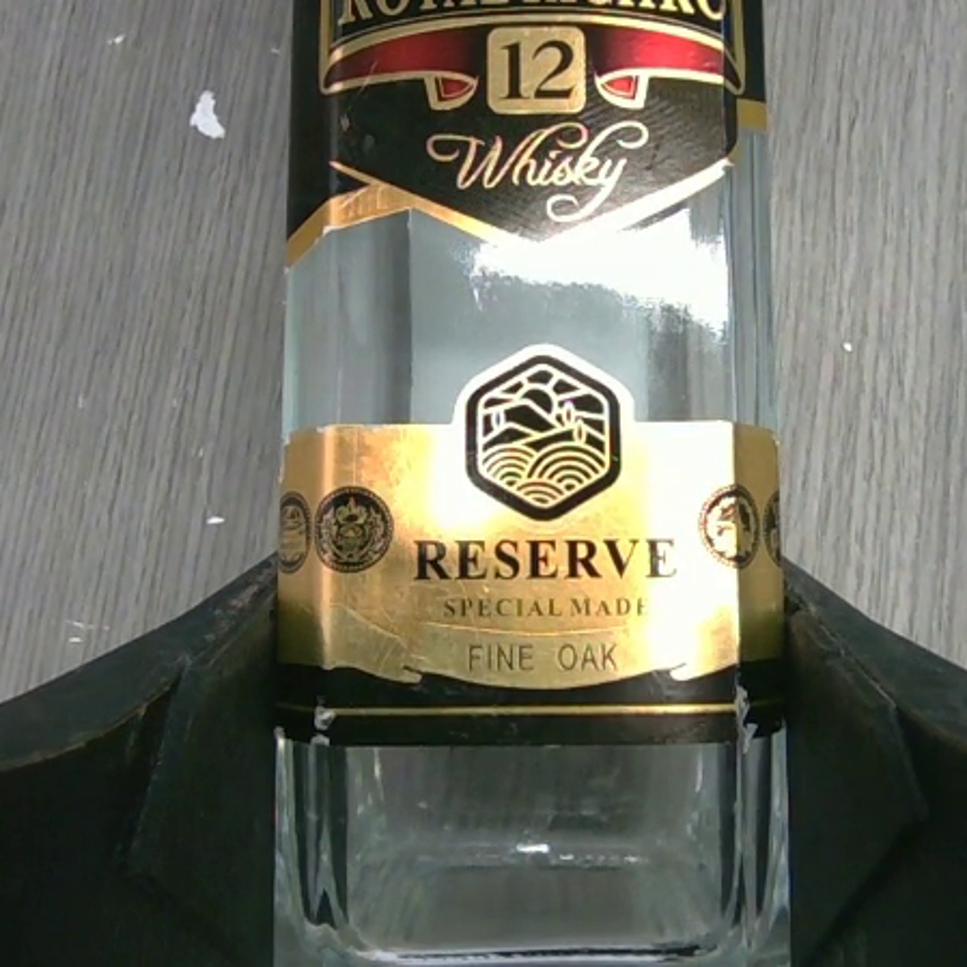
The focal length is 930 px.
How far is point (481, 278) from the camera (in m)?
0.11
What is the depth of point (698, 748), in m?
0.11
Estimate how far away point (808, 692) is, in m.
0.10
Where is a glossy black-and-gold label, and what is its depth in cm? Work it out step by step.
Position in the image: (535, 589)
Edges: (281, 544), (778, 544)
Apparent span = 778 - 281 = 497 px
Actual span ≈ 6.1 cm
Distance = focal length × actual span / apparent span = 930 × 6.1 / 497 = 11.4 cm
